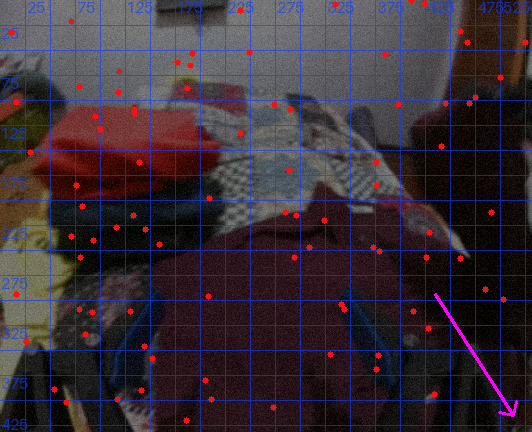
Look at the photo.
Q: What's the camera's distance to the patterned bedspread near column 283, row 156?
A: 49.2 cm
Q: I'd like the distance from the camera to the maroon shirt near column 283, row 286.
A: 25.8 cm
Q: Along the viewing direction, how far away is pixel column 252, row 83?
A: 138.1 cm
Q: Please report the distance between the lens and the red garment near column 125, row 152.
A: 21.9 cm
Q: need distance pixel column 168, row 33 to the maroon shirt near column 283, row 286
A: 148.8 cm
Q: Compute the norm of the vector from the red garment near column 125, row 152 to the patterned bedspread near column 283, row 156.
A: 33.4 cm
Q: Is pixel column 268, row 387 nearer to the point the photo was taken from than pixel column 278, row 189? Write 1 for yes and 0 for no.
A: 1
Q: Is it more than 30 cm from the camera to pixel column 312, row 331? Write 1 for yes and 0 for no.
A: 0
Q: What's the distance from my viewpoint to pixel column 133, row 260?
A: 30.1 cm
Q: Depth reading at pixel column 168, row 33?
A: 101.9 cm
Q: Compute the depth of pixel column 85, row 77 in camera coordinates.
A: 101.2 cm
